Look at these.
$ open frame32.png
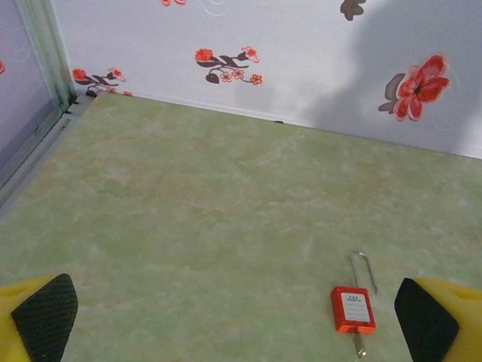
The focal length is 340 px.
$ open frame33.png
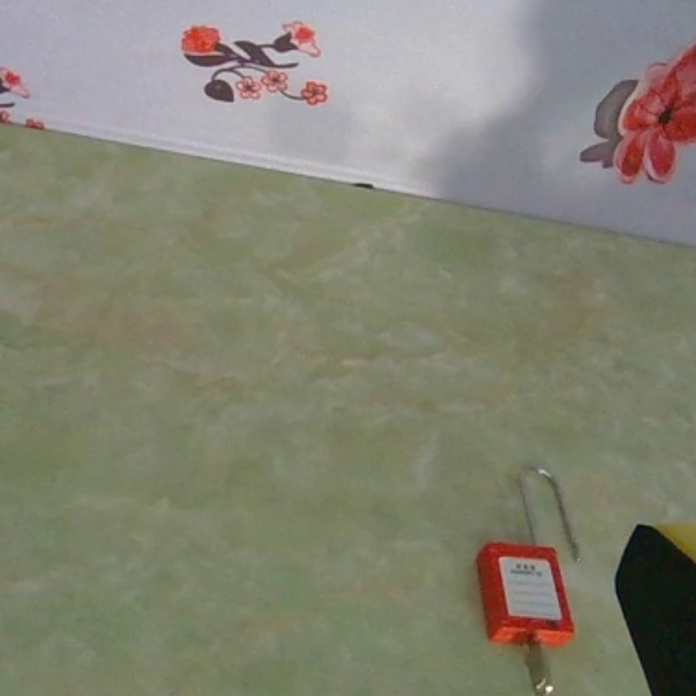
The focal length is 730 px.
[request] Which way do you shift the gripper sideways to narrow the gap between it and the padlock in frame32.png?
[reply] right
